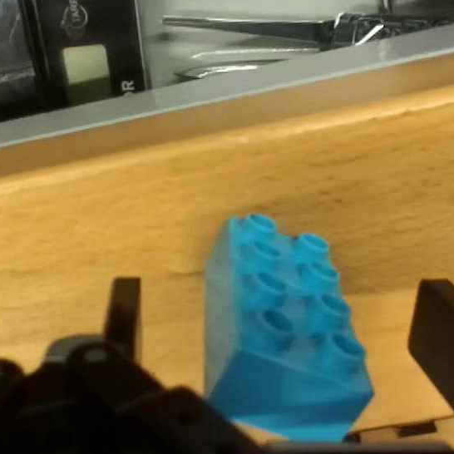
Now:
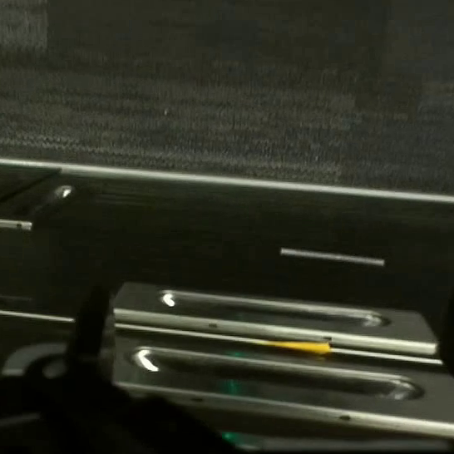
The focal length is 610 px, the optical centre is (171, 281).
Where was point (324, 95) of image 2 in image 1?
out of view
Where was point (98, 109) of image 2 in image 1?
out of view
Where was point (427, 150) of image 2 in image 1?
out of view
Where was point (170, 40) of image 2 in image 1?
out of view
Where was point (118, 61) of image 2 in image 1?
out of view
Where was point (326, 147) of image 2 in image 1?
out of view
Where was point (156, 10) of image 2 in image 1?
out of view
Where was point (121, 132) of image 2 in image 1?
out of view
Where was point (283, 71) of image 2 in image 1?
out of view
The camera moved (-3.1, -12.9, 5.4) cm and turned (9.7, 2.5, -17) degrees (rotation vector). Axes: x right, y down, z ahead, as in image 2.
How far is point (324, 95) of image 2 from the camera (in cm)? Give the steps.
Same point in image 1: out of view, so can't triangulate
Depth ≈ 79.4 cm
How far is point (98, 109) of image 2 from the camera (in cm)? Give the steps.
Same point in image 1: out of view, so can't triangulate
Depth ≈ 84.0 cm
